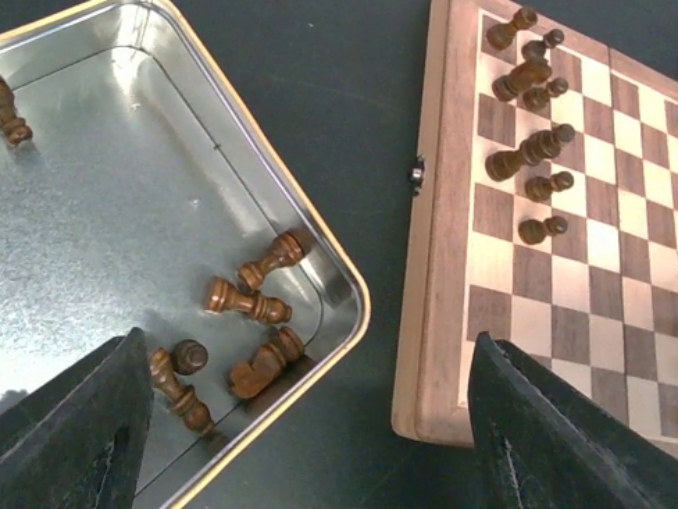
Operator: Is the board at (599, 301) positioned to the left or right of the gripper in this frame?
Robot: right
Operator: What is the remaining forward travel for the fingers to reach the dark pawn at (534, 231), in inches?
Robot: 8.0 in
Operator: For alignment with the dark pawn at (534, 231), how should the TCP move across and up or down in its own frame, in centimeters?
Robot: right by 12.8 cm; down by 9.4 cm
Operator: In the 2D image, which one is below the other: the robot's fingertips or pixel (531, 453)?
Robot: pixel (531, 453)
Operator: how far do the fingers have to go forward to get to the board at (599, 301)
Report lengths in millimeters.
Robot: 201 mm
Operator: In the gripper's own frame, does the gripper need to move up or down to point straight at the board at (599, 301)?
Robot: down
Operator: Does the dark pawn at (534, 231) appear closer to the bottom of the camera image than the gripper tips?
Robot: no
